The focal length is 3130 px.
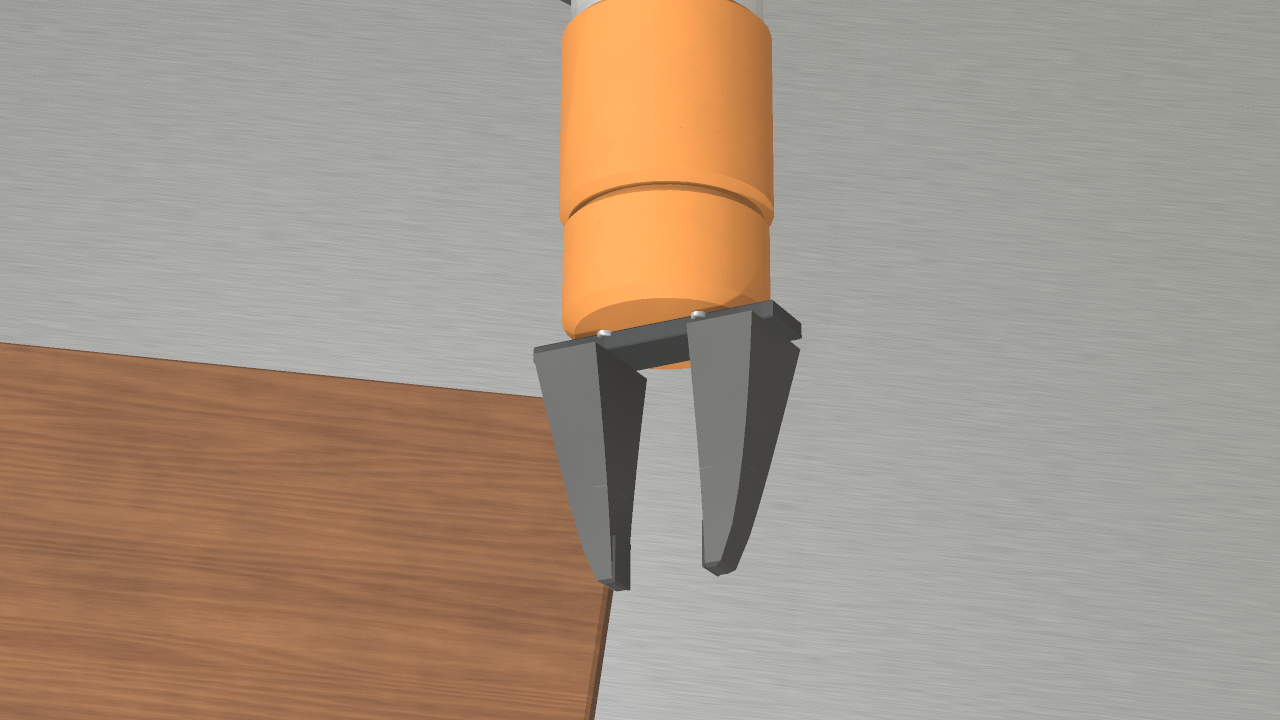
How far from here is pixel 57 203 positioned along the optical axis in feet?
7.261

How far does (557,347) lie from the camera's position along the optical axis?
1.019 meters

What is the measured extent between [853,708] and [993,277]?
348 mm

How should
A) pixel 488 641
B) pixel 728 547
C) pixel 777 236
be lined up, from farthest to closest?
pixel 777 236 → pixel 488 641 → pixel 728 547

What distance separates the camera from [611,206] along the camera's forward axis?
3.277ft

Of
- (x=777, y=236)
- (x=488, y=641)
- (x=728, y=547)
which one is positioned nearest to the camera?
(x=728, y=547)

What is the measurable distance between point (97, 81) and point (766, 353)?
1370 mm

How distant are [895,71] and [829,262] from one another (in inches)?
6.89

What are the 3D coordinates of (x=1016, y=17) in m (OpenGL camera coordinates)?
(0.276, 0.251, -2.292)

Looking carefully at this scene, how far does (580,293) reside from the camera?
997mm

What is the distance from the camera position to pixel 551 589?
4.387 feet

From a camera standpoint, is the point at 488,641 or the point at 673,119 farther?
the point at 488,641

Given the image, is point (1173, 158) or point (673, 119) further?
point (1173, 158)

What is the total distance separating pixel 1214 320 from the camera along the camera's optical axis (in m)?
2.149

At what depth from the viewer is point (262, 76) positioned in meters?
2.272

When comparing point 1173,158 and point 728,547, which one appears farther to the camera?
point 1173,158

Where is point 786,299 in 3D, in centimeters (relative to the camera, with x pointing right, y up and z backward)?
(10.1, 4.2, -216.2)

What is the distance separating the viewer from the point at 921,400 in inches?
83.34

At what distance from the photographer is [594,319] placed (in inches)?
39.45

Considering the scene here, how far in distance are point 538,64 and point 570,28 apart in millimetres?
1241

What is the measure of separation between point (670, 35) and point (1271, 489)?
45.42 inches

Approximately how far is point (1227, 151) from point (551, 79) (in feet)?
1.597

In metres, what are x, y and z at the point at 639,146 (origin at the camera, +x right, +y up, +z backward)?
(0.000, 0.068, -1.001)
